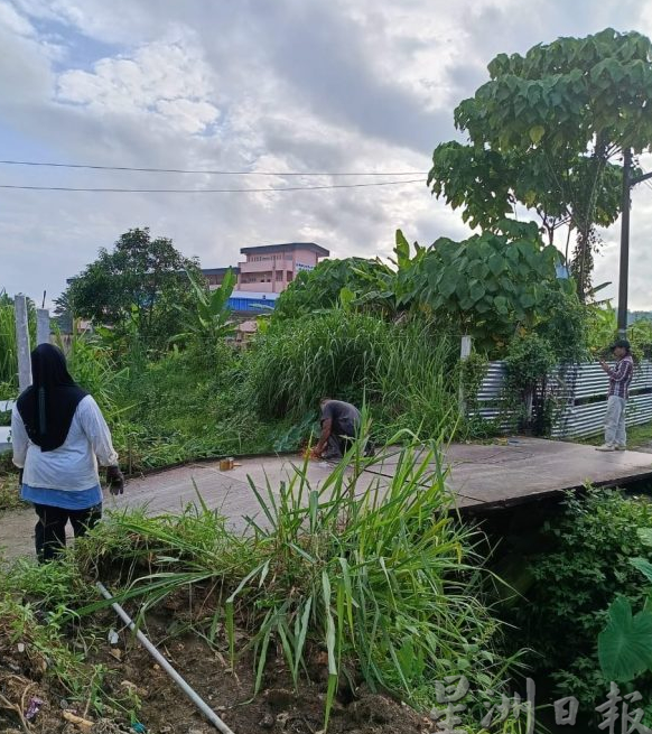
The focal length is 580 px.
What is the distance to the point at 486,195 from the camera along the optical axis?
1273 cm

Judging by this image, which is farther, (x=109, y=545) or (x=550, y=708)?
(x=550, y=708)

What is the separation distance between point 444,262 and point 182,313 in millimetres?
6814

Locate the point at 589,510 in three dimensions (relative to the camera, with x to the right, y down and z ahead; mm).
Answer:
(2470, 1342, 5415)

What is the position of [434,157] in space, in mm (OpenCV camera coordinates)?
(2415, -4676, 13047)

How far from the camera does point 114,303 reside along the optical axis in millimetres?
13626

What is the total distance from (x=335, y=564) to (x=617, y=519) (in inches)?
139

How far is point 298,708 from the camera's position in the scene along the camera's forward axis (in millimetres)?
2316

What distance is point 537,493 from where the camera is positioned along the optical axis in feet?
17.3

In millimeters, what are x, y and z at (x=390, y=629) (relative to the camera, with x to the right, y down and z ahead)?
(278, 1129, 2493)

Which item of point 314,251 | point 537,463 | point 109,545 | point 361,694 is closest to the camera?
point 361,694

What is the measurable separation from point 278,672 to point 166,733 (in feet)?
1.77

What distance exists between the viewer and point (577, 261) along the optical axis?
13044 millimetres

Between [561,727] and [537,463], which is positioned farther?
[537,463]

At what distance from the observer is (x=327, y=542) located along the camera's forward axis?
2790 millimetres

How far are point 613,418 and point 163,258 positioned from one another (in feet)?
33.5

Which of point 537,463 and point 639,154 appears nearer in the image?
point 537,463

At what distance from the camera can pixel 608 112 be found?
997 centimetres

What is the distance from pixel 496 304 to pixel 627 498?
339 centimetres

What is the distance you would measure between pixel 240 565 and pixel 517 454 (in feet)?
17.3

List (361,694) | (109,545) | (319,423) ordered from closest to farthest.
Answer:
(361,694) → (109,545) → (319,423)

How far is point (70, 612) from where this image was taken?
2.55 meters

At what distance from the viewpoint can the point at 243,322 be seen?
19044 millimetres
